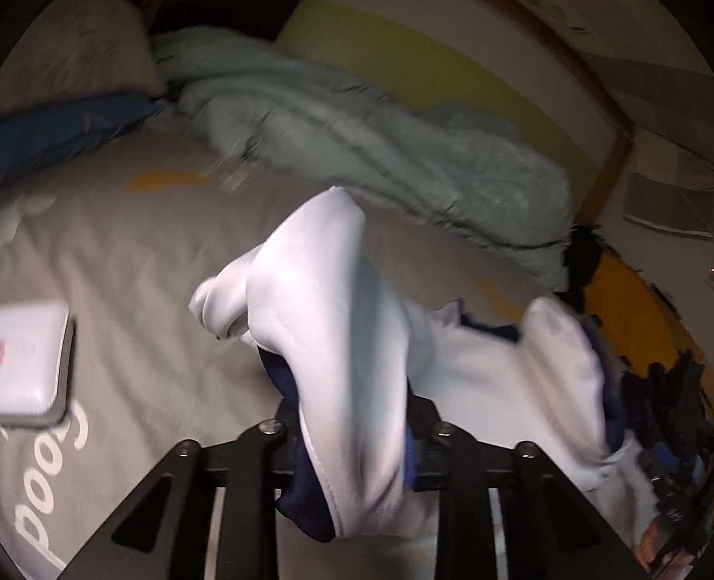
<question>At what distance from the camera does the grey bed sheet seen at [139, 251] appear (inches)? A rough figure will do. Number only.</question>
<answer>8</answer>
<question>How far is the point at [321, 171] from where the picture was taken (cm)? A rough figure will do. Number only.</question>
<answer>51</answer>
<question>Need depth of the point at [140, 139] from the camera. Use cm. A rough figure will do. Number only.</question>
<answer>42</answer>
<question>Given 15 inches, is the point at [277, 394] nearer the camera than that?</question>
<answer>Yep</answer>
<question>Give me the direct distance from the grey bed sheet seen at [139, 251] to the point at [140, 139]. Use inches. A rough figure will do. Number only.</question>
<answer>18</answer>
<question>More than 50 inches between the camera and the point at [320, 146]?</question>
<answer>Nope</answer>
